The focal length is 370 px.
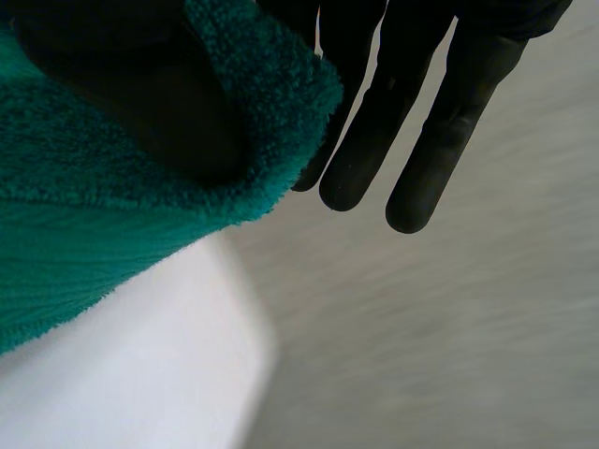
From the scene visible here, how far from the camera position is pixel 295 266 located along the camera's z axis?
64.1cm

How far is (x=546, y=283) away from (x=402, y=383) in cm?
28.7

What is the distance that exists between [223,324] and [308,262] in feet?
0.616

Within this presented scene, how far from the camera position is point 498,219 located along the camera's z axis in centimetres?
54.5

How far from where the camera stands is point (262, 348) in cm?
58.7

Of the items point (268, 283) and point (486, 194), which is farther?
point (268, 283)

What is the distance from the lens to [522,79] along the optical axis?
0.494 meters

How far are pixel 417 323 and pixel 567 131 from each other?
357 millimetres

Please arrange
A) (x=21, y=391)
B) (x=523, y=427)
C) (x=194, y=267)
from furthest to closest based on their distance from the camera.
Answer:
1. (x=523, y=427)
2. (x=194, y=267)
3. (x=21, y=391)

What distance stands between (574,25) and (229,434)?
66.5 cm

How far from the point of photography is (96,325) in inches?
13.00

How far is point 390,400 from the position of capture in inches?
26.17

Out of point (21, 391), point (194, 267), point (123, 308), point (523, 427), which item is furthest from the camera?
point (523, 427)

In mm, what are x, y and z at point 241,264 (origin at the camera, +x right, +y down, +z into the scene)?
(-93, 74, 636)

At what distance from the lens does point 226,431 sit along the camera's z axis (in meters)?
0.431

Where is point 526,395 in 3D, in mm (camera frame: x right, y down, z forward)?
(376, 284, 597)

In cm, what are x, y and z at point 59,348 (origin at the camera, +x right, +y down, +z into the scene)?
(-19.0, 10.2, 29.2)

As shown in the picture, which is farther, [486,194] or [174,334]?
[486,194]

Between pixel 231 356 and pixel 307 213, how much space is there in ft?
0.820

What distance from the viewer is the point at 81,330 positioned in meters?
0.315

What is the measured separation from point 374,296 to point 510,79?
0.380 m

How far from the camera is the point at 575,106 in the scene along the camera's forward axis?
19.21 inches

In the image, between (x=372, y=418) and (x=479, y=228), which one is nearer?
(x=479, y=228)
